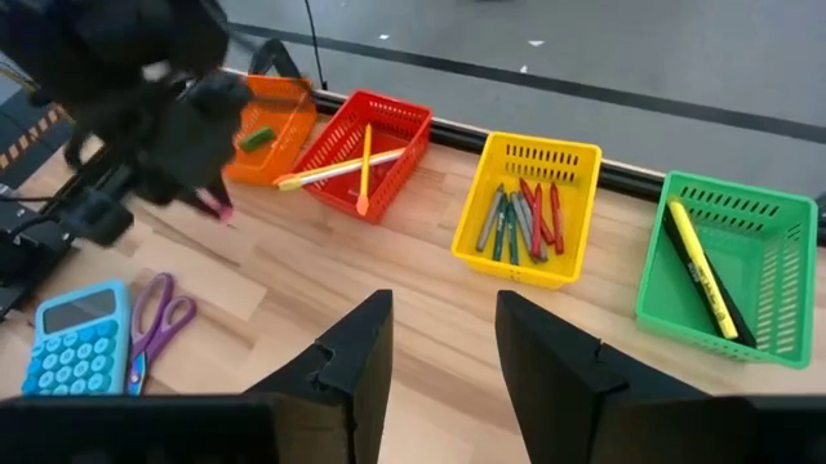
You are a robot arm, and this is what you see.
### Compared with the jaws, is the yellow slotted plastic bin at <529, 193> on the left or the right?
Right for the yellow slotted plastic bin at <529, 193>.

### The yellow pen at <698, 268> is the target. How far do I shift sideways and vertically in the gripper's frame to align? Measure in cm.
To line the gripper up with the yellow pen at <698, 268> in its own frame, it should move 24.4 centimeters right and 10.2 centimeters down.

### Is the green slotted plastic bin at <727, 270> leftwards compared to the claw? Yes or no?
no

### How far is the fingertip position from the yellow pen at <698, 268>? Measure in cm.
My estimate: 35.5 centimeters.

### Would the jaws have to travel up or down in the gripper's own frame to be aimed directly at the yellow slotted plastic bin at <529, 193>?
The gripper should go down.

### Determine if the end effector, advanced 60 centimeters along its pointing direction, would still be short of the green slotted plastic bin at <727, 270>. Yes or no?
no

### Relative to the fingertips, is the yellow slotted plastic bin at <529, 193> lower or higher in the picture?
In the picture, the yellow slotted plastic bin at <529, 193> appears higher than the fingertips.

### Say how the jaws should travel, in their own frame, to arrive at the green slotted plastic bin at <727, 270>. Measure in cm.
It's 28.4 centimeters right, 11.1 centimeters down and 25.4 centimeters forward.

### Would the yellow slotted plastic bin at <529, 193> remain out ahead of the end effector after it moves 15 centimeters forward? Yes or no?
yes

